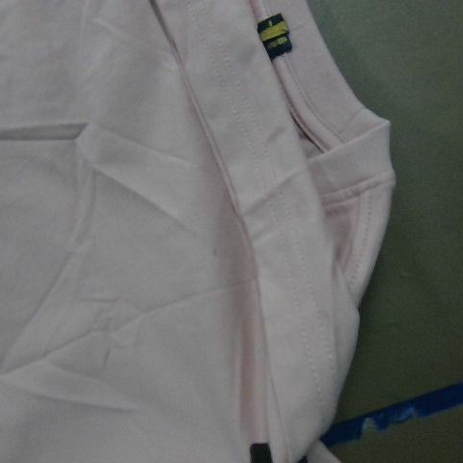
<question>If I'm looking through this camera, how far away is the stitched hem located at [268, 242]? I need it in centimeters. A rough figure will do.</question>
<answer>~18 cm</answer>
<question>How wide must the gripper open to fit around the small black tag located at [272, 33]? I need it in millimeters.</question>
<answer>~12 mm</answer>
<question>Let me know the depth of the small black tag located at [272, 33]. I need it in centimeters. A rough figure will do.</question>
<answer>~20 cm</answer>
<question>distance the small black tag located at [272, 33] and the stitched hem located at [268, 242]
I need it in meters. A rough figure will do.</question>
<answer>~0.09 m</answer>
